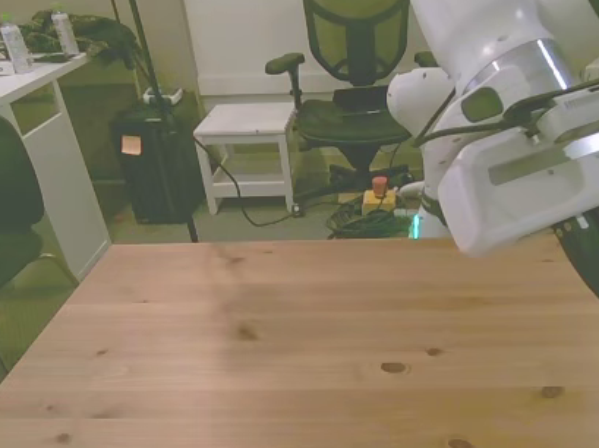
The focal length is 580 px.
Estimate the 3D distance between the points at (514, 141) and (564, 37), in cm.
13.3
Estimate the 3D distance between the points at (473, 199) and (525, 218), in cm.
4.0
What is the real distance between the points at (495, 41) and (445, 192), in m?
0.119
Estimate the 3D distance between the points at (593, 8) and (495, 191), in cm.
18.7
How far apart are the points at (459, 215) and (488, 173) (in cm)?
3.8
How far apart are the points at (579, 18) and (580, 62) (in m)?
0.042
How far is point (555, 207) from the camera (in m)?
0.414
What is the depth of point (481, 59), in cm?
43.3
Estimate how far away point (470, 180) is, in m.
0.400
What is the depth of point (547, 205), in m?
0.412
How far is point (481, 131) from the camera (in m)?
0.411
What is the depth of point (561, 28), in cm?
47.8
